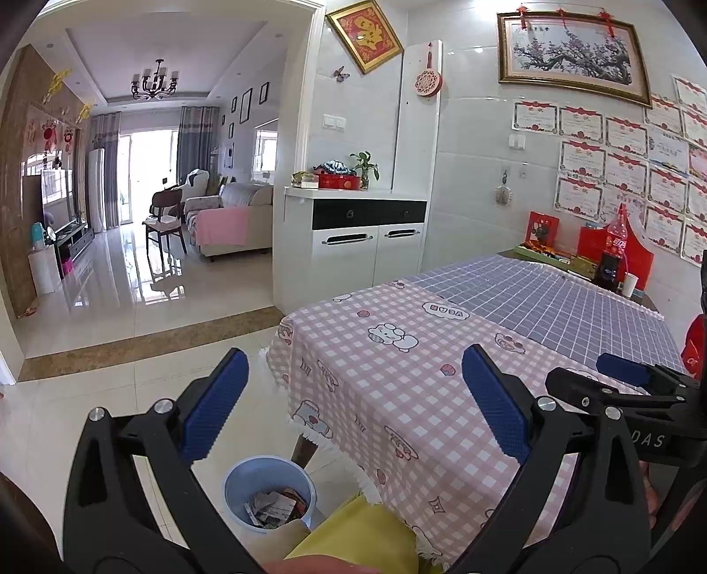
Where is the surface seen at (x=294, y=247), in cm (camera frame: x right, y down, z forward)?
(-32.5, -13.6, 142.1)

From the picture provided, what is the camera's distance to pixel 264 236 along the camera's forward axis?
2.851 m

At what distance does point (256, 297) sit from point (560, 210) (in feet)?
6.825

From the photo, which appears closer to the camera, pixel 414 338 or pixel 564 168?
pixel 414 338

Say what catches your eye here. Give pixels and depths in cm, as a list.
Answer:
- table leg [305, 448]: 57.1 cm

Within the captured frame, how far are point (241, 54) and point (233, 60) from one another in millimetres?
350

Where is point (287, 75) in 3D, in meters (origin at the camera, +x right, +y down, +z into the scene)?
(-0.416, -1.220, 1.320)

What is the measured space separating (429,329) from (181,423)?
423 millimetres

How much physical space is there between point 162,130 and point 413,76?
5011mm

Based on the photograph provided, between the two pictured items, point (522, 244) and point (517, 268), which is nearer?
point (517, 268)

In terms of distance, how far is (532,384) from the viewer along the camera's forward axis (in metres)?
0.304

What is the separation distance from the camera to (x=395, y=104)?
5.525 ft

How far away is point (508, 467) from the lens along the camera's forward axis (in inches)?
7.35

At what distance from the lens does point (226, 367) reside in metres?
0.094

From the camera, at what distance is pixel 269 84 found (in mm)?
2725

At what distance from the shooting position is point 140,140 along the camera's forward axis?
3.587 m

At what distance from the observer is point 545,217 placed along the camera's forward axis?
109.6 centimetres

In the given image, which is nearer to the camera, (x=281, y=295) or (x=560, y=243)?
(x=560, y=243)
